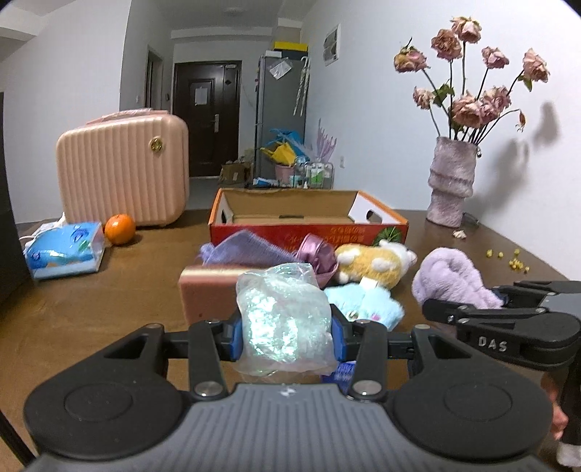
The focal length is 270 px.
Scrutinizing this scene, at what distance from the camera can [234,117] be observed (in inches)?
169.87

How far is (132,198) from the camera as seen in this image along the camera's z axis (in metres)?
0.491

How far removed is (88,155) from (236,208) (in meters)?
0.361

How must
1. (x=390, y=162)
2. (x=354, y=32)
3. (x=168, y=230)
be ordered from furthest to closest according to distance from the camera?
(x=354, y=32), (x=390, y=162), (x=168, y=230)

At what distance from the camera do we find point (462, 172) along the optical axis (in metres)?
0.587

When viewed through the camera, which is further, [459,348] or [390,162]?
[390,162]

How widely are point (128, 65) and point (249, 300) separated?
3.138 m

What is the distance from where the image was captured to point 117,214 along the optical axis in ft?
1.625

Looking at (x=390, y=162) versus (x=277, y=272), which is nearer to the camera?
(x=277, y=272)

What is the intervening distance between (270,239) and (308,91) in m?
2.890

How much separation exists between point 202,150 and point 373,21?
383.7 centimetres

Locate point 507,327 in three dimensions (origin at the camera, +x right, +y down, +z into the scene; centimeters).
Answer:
(13.3, 5.1, 11.9)

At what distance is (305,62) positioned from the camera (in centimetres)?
262.2

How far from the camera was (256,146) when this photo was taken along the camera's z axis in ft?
10.038

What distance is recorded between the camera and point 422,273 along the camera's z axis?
8.39 inches

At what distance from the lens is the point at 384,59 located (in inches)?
48.06

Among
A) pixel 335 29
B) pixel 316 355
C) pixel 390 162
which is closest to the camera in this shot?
pixel 316 355

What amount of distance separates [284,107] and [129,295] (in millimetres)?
2982

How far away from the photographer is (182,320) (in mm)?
293

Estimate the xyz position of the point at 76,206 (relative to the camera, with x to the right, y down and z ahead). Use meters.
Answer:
(-0.468, -0.080, 0.460)

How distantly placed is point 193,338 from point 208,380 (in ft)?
0.093

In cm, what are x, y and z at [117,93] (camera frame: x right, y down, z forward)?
(-167.7, -146.9, 196.9)

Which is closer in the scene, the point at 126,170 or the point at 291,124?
the point at 126,170
